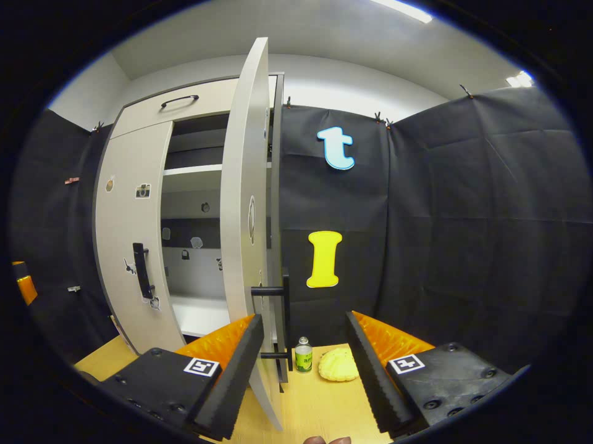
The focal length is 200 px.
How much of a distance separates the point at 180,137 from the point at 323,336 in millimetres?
1214

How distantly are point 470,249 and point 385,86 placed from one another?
132.2cm

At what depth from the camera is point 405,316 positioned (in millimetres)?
779

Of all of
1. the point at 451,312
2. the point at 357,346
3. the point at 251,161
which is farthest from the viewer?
the point at 451,312

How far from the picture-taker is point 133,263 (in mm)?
325

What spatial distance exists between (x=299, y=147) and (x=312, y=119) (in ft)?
0.661

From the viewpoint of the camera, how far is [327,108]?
36.39 inches

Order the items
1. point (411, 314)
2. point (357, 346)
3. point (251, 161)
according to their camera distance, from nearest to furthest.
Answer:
point (357, 346), point (251, 161), point (411, 314)

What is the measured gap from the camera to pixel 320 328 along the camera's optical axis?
36.31 inches

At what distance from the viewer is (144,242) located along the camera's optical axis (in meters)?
0.332

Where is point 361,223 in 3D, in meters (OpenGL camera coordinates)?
(0.314, -0.008, -0.927)

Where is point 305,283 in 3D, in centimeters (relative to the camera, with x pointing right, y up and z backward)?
(4.2, -33.2, -90.2)

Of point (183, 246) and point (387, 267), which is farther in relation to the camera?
point (387, 267)

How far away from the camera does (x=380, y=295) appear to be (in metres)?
0.964

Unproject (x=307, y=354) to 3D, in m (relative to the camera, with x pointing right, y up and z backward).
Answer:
(0.033, -0.503, -0.519)

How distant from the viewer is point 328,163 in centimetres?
88.7

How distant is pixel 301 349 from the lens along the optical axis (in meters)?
0.529

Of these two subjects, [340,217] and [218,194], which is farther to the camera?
[340,217]

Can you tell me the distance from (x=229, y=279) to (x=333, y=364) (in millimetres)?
643

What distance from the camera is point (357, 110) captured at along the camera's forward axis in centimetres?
94.7

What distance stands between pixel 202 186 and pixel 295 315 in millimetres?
798

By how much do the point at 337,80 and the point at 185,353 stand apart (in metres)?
1.462

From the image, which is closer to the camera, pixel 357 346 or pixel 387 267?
pixel 357 346
